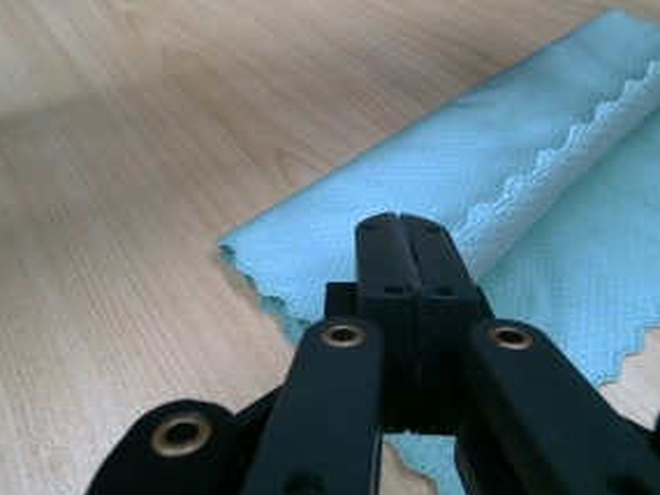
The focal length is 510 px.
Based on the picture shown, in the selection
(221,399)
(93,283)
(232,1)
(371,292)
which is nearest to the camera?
(371,292)

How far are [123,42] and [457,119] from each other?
208mm

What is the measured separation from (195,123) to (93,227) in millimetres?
72

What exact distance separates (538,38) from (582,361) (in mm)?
201

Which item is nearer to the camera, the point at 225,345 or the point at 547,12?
the point at 225,345

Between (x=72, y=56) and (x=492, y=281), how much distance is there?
0.274m

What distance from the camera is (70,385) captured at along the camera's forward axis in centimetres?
16.2

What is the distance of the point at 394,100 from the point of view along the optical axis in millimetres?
245

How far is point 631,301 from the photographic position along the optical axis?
0.524 ft

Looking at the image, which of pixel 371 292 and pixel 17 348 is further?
pixel 17 348

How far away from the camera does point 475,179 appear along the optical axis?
20.2 cm

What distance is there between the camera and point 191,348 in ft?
0.546

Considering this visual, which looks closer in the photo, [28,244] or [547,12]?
[28,244]

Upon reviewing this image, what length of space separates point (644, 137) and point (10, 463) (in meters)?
0.260

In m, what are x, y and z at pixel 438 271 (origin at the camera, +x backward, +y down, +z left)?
(-0.087, 0.004, -0.019)

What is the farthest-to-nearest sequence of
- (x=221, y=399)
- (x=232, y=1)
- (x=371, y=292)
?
1. (x=232, y=1)
2. (x=221, y=399)
3. (x=371, y=292)

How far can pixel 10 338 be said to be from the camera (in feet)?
0.576

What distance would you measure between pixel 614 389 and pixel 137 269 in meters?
0.165

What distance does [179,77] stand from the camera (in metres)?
0.275

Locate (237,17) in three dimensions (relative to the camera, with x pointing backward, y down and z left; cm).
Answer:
(-31.7, -14.5, 5.8)

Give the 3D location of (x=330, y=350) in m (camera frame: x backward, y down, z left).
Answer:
(-0.070, 0.014, 0.000)

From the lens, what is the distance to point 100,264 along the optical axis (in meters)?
0.193

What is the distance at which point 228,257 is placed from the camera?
0.621 ft
